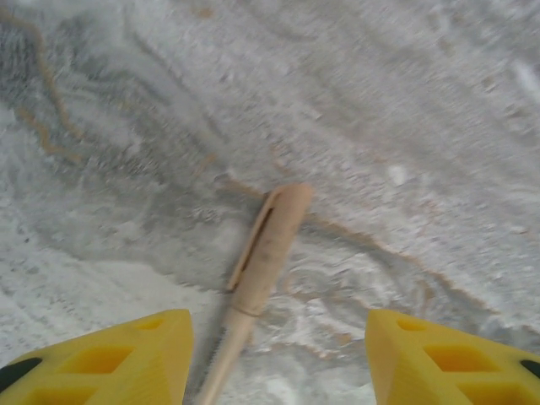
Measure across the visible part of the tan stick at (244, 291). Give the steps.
Physical size ≈ 1.7 cm
Opposite edges: (229, 284), (266, 301)
Apparent size = √((266 − 229)² + (301 − 284)²) = 41 px
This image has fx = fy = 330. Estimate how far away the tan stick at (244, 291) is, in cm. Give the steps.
Distance from the camera = focal length × physical size ÷ apparent size = 330 × 1.7 ÷ 41 = 13.7 cm
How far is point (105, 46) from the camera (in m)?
0.136
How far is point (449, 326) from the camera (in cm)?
17.1
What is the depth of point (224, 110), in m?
0.148
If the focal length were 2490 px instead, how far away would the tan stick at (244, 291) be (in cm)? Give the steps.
Distance from the camera = focal length × physical size ÷ apparent size = 2490 × 1.7 ÷ 41 = 103.2 cm
